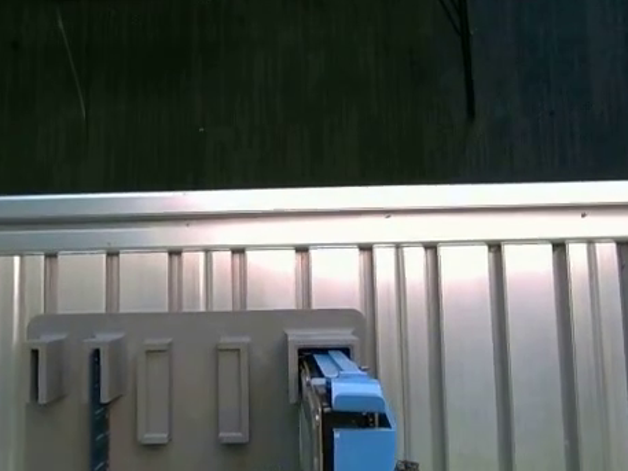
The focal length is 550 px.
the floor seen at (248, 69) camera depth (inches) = 45.4
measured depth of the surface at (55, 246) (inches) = 12.8
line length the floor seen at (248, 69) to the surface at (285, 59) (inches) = 3.2
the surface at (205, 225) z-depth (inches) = 13.1
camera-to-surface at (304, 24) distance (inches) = 46.0
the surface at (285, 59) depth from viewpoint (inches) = 45.6
